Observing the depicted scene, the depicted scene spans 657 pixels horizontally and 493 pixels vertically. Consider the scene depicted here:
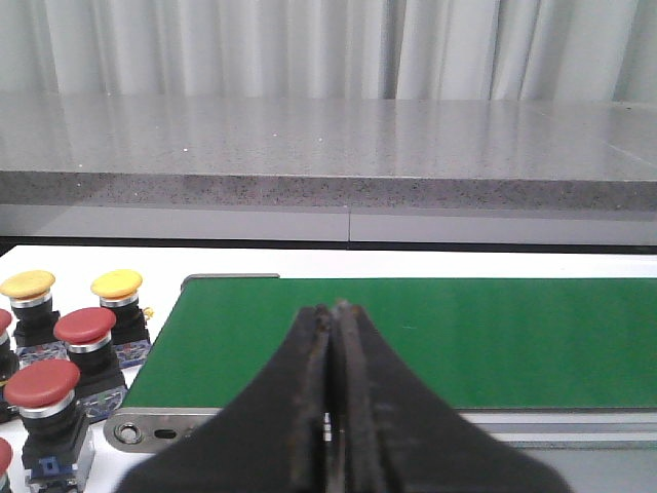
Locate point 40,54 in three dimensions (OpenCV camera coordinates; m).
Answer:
(-0.567, -0.331, 0.997)

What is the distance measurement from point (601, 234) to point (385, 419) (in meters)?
0.640

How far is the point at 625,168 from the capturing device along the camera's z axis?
620mm

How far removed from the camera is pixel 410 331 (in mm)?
346

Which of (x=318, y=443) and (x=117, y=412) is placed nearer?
(x=318, y=443)

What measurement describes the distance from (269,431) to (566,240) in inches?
25.00

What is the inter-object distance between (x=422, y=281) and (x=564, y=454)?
15.2cm

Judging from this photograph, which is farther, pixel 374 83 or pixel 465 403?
pixel 374 83

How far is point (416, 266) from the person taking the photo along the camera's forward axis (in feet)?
1.929

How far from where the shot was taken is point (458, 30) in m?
0.947

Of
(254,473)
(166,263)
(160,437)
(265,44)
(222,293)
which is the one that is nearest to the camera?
(254,473)

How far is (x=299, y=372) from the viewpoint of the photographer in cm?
8.6

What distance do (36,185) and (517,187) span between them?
22.32 inches

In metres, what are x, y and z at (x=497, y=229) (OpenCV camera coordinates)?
(0.206, 0.007, 0.621)

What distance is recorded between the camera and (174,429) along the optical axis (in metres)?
0.273

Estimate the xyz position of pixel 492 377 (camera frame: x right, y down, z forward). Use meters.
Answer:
(0.097, 0.091, 0.301)

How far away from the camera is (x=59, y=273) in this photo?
560mm

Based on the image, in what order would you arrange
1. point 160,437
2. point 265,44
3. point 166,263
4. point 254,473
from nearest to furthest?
point 254,473 < point 160,437 < point 166,263 < point 265,44

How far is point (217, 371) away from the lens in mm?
306

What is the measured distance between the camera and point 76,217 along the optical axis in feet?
2.040

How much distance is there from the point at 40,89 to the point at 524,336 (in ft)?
3.515

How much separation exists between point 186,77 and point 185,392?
824mm

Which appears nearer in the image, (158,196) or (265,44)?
(158,196)
